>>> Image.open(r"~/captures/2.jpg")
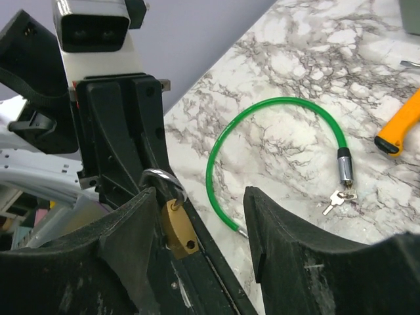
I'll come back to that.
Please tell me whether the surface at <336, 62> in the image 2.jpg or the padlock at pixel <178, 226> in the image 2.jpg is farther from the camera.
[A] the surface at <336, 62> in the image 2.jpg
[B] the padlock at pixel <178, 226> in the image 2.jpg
[A] the surface at <336, 62> in the image 2.jpg
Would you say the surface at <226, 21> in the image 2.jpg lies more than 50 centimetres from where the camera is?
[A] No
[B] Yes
[B] Yes
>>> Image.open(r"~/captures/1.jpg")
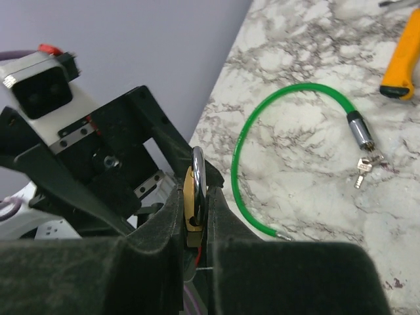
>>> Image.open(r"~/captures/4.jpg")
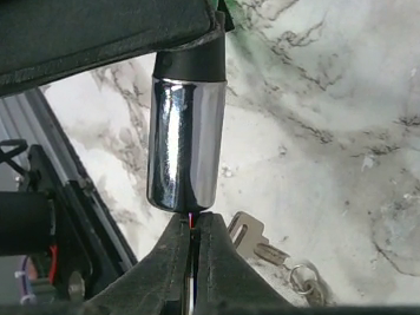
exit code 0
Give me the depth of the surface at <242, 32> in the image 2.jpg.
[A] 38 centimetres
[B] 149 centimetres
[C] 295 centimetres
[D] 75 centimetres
[D] 75 centimetres
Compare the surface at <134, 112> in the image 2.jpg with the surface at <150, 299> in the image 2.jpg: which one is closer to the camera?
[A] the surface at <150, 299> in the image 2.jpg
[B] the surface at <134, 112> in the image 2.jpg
[B] the surface at <134, 112> in the image 2.jpg
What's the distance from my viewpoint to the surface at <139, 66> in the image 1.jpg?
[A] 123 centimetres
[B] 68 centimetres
[B] 68 centimetres
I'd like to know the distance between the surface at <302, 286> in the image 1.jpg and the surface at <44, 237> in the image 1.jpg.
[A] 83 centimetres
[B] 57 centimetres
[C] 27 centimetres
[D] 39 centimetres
[B] 57 centimetres
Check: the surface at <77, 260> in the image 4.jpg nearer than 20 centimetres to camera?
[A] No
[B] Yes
[A] No
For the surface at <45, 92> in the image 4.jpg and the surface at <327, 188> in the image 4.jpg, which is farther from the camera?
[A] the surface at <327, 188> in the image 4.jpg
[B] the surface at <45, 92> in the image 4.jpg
[B] the surface at <45, 92> in the image 4.jpg
